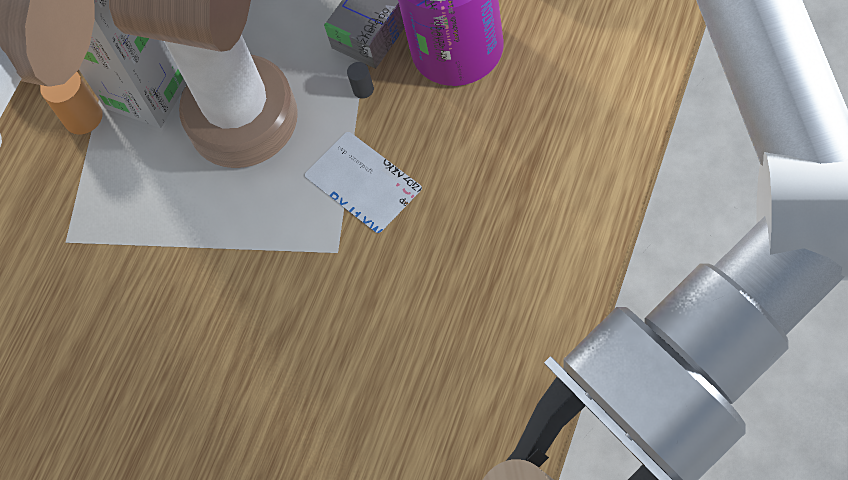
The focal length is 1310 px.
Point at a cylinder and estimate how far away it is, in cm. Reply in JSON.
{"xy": [74, 105], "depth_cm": 108.5}
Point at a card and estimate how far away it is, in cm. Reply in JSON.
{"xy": [363, 182], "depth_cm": 106.7}
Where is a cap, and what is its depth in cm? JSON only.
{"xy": [360, 80], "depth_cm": 107.7}
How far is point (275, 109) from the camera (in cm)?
106.7
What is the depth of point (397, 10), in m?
1.099
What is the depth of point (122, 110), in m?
1.116
